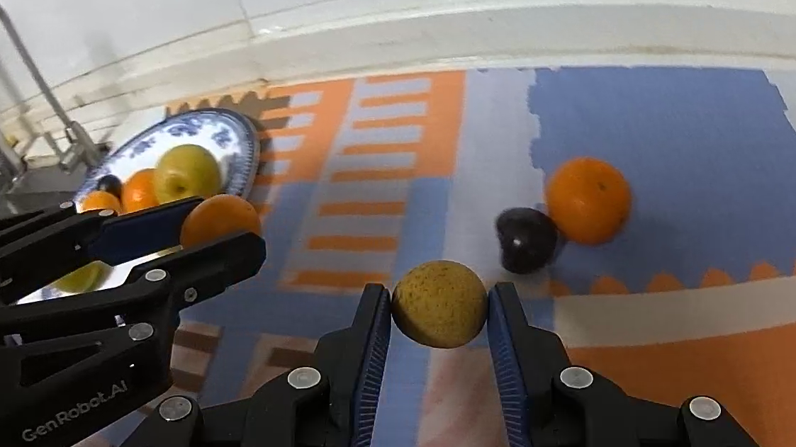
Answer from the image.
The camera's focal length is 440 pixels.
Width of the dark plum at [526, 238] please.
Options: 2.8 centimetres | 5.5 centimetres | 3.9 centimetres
2.8 centimetres
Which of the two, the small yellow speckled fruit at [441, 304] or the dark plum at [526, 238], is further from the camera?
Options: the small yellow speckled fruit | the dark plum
the dark plum
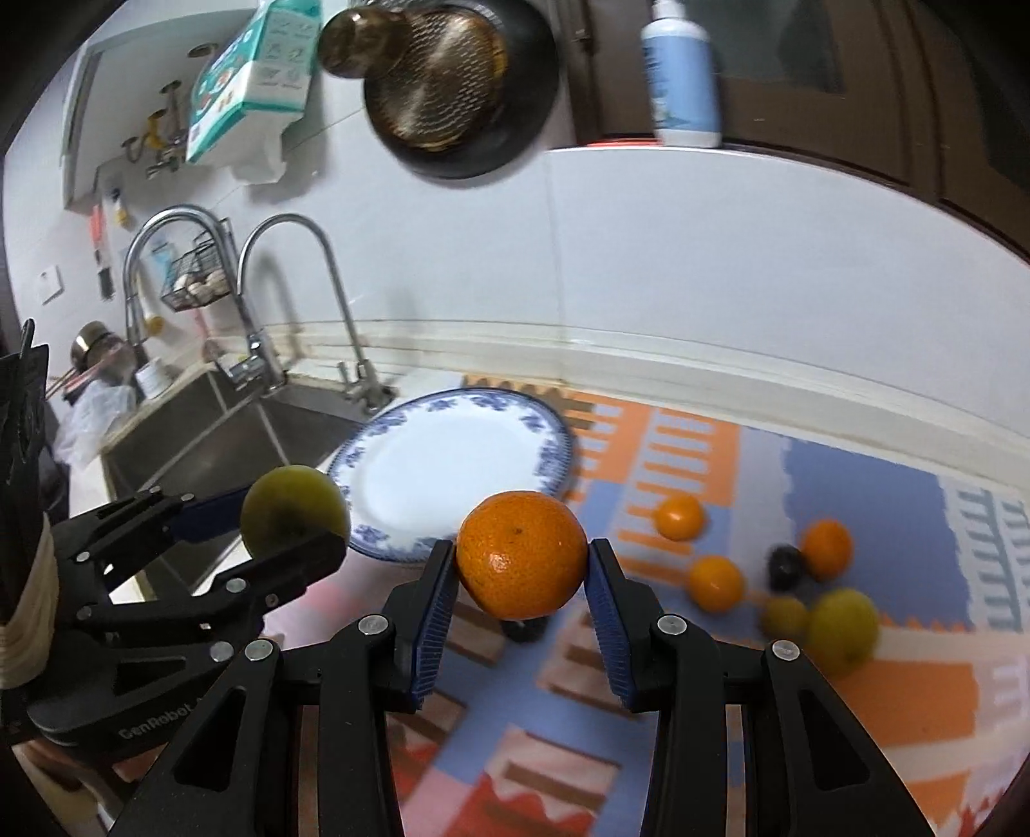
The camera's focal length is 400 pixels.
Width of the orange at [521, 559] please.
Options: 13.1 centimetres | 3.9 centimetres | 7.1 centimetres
3.9 centimetres
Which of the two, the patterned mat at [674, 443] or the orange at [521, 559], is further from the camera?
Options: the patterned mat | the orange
the patterned mat
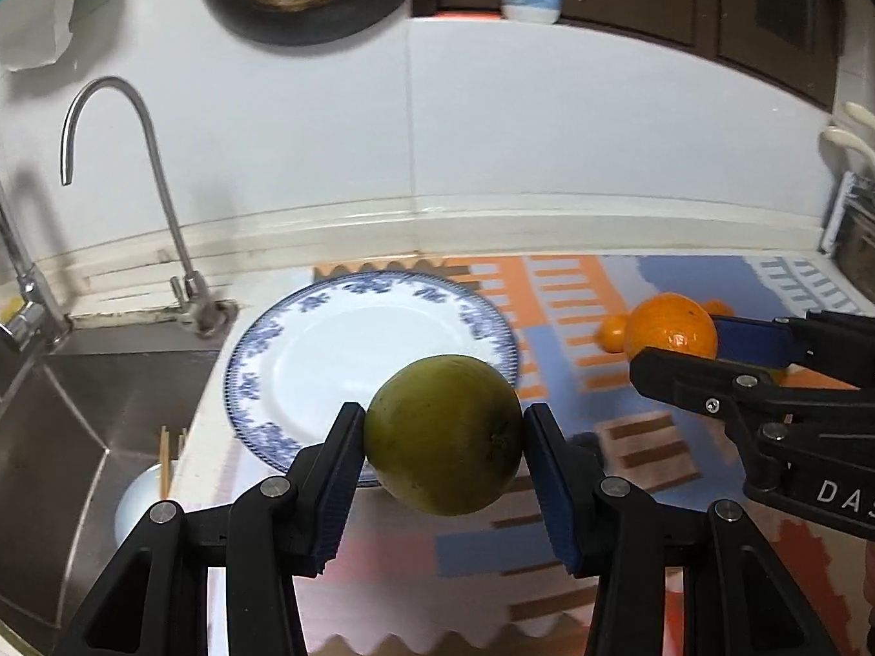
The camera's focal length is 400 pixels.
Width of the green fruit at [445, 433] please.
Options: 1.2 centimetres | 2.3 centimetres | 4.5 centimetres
4.5 centimetres
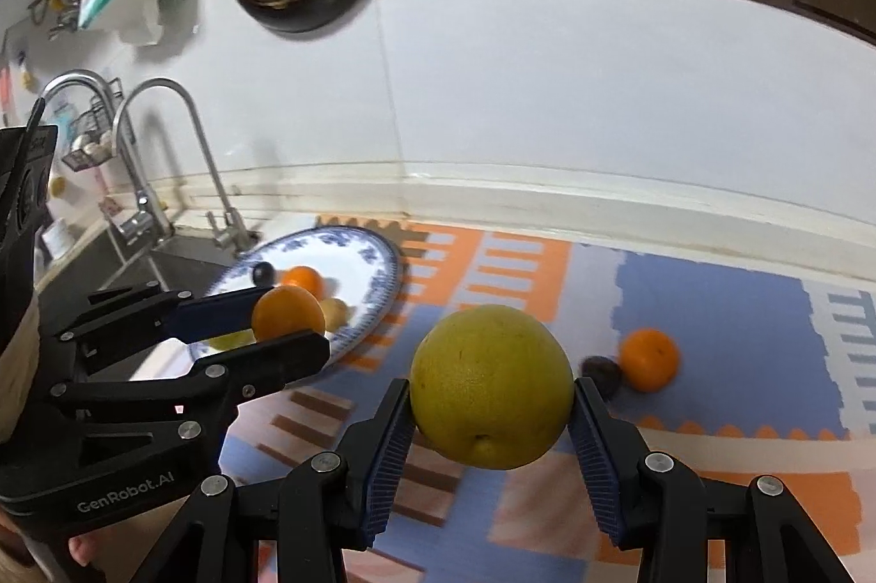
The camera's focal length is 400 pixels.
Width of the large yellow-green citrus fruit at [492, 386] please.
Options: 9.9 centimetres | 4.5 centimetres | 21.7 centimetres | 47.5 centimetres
4.5 centimetres
